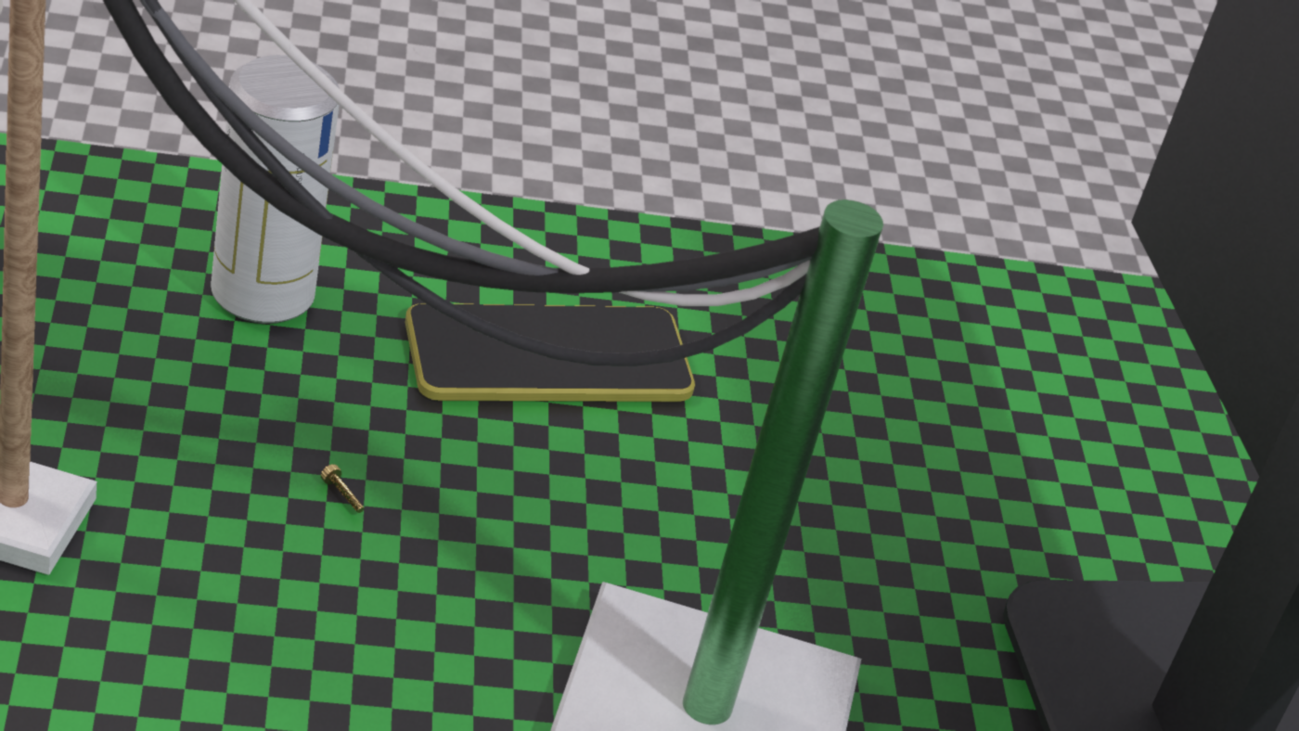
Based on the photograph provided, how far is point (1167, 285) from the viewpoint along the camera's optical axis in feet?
3.943

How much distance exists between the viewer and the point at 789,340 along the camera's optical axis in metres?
0.948

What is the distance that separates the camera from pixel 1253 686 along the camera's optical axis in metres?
1.059

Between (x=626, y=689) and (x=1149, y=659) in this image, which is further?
(x=1149, y=659)

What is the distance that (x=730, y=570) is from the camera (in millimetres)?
1021

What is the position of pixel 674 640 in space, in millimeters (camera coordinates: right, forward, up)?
(11, 1112, -125)

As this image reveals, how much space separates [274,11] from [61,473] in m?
1.778

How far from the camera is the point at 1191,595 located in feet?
3.965

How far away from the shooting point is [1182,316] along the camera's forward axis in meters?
1.185

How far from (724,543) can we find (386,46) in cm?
172.4

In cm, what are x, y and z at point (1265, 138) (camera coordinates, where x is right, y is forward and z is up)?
(27.9, 111.1, 10.3)

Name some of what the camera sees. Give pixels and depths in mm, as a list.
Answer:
- can (250,230): 1207 mm

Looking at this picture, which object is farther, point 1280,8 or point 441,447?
point 441,447

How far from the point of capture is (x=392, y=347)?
1.254 meters

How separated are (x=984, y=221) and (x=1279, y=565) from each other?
69.41 inches

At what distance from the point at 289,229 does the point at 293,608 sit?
206 millimetres

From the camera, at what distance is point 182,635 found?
1.079m
